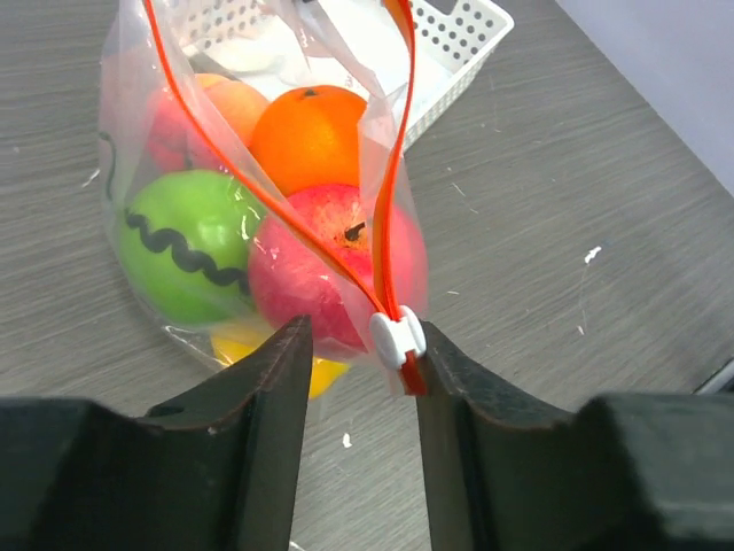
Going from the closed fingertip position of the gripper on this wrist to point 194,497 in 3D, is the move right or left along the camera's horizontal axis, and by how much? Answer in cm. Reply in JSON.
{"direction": "left", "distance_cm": 2.0}

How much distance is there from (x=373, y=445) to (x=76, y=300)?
0.718 feet

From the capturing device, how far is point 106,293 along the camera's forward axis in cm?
30.0

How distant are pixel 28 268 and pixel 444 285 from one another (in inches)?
11.88

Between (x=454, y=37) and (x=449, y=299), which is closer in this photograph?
(x=449, y=299)

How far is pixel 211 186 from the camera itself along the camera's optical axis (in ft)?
0.660

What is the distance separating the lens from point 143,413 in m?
0.273

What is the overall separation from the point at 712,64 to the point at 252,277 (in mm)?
698

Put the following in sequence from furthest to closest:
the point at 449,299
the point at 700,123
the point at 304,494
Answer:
1. the point at 700,123
2. the point at 449,299
3. the point at 304,494

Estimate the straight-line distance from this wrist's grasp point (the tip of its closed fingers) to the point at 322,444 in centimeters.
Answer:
17.5

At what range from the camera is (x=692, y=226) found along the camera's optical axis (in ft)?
1.688

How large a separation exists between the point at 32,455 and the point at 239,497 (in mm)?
41

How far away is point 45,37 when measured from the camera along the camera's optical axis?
381mm

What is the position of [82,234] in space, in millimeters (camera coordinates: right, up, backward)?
(-200, 30, -313)

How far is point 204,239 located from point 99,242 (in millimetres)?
169

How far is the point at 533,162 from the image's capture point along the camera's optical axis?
487mm

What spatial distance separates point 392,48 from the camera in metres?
0.498

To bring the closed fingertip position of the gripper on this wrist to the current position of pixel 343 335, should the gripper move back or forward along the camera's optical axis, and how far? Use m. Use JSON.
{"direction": "forward", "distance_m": 0.023}

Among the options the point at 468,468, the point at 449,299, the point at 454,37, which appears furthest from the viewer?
the point at 454,37

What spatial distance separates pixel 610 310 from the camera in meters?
0.420

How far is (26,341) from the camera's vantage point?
0.897 feet

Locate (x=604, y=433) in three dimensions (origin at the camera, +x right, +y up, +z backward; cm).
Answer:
(2.0, -1.3, -3.7)

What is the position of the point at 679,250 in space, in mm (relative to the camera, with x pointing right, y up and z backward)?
(343, 30, -489)

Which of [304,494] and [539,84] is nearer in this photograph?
[304,494]

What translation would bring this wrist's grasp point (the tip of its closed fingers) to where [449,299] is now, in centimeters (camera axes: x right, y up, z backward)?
(7.0, -0.1, -22.6)

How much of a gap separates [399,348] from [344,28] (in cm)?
47.4

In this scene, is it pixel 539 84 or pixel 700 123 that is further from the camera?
pixel 700 123
